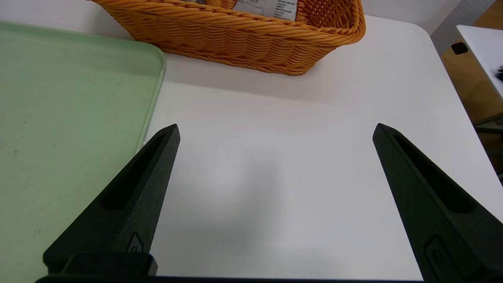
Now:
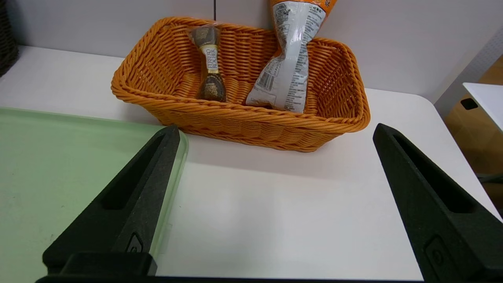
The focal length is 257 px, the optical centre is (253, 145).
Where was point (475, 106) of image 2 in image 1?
[465, 51]
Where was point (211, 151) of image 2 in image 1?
[191, 71]
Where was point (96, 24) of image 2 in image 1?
out of view
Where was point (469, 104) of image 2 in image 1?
[460, 49]
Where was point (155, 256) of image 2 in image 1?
hidden
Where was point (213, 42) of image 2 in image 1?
out of view
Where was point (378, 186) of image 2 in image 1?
[367, 110]
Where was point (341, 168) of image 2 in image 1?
[330, 93]
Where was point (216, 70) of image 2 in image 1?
out of view
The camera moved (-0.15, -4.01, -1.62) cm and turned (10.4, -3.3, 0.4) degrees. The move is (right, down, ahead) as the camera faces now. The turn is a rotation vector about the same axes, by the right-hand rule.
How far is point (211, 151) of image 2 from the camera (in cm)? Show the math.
Match in image 1: (191, 71)
Lens distortion: small
With the camera's turn undone = (191, 71) rotated by (-10.4, 3.3, -0.4) degrees = (208, 120)
Parallax in y = 120 − 151 = -31 px
Pixels from centre = 120 − 145 = -25 px
Depth = (focal length × move down − pixels from centre × move ahead) ÷ parallax = (257 × (-4.01) − (-25) × (-1.62)) ÷ (-31) = (-1030.57 − 40.5) ÷ (-31) = -1071.07 ÷ (-31) = 34.6 cm
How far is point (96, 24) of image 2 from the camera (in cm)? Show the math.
Match in image 1: out of view, so can't triangulate
Depth by eye ≈ 41.5 cm
